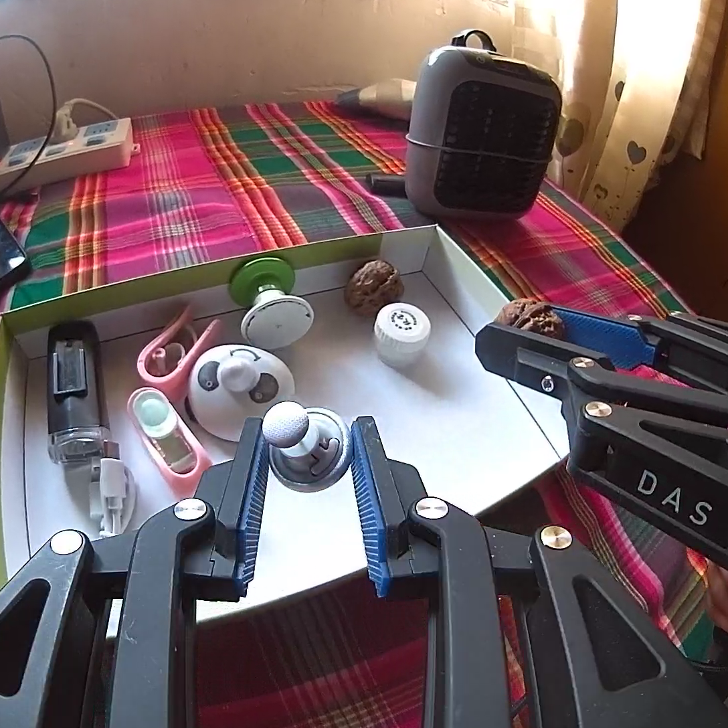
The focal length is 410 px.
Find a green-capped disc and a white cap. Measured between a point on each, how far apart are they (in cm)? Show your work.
Green-capped disc: pixel (271, 309), depth ≈ 17.8 cm
White cap: pixel (401, 331), depth ≈ 18.9 cm
Offset across the image ≈ 6.0 cm
Depth offset = 18.9 - 17.8 = 1.1 cm
Distance = sqrt(offset across the image^2 + depth offset^2) = sqrt(6.0^2 + 1.1^2) = 6.1 cm
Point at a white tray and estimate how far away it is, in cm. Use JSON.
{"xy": [469, 265], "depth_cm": 20.7}
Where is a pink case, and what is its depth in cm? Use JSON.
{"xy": [168, 439], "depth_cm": 14.1}
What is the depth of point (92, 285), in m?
0.220
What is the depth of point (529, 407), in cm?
18.3
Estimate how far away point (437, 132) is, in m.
0.243
